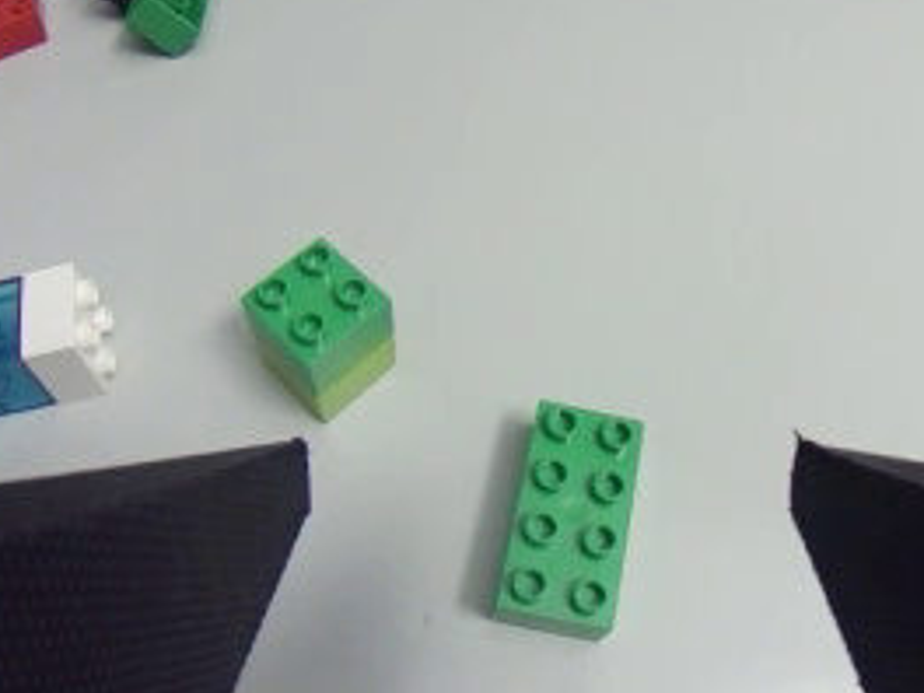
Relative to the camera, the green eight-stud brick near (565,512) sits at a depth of 0.208 metres.
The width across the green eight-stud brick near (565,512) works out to 0.031 metres.
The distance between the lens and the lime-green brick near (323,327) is 0.207 metres.
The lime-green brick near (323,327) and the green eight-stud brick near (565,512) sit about 0.082 metres from each other.
